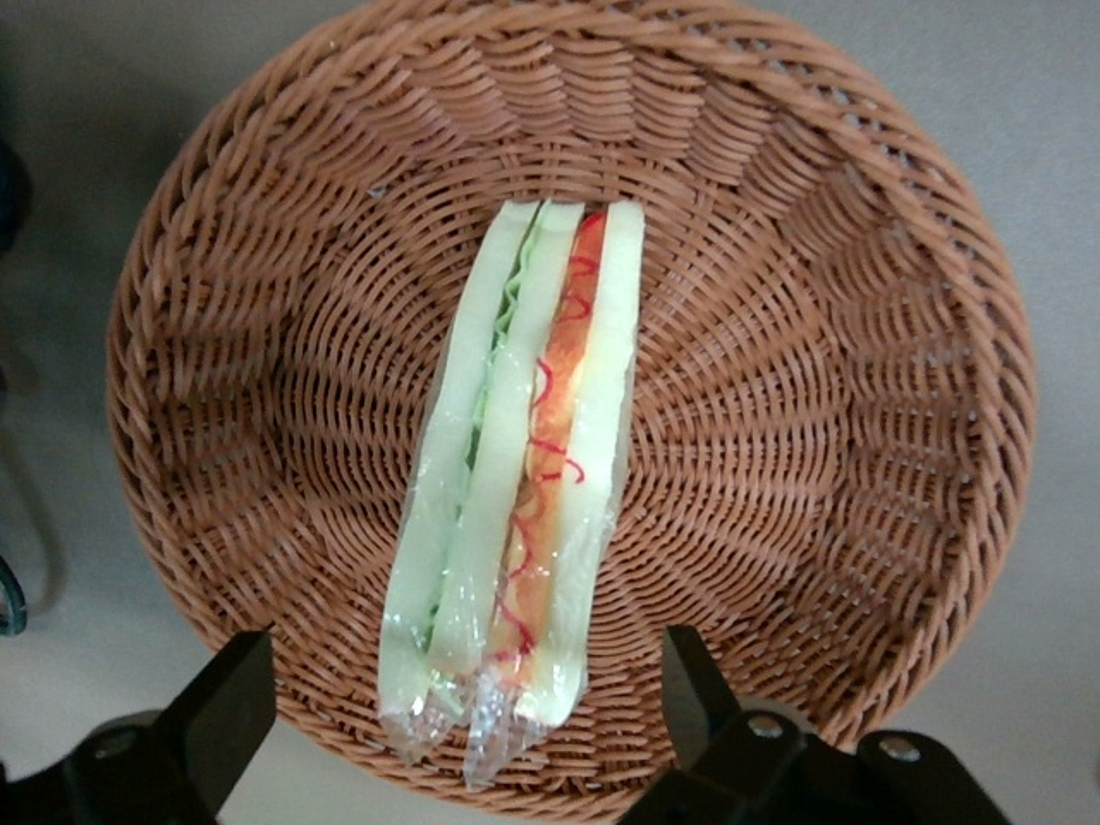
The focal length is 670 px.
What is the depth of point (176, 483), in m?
0.235
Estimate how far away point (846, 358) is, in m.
0.234
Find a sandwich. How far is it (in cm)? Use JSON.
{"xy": [518, 514], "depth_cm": 16.4}
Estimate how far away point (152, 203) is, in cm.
19.3
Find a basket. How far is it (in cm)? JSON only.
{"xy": [825, 432], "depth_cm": 24.3}
